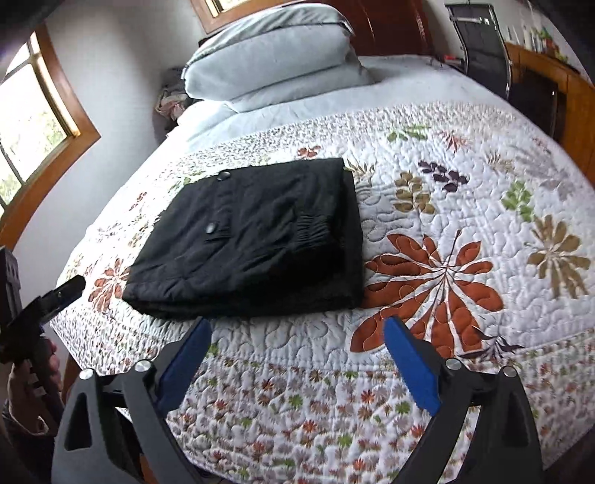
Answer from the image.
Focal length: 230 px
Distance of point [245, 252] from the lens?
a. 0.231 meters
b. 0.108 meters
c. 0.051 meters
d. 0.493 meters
a
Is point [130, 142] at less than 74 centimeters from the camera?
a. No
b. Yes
a
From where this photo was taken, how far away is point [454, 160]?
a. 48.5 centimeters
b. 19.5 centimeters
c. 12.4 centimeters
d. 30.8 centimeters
d
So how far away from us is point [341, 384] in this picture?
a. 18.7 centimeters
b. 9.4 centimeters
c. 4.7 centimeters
a
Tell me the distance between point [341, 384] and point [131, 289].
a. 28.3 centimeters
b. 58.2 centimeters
a
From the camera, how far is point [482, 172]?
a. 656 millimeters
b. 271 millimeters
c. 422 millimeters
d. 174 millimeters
b
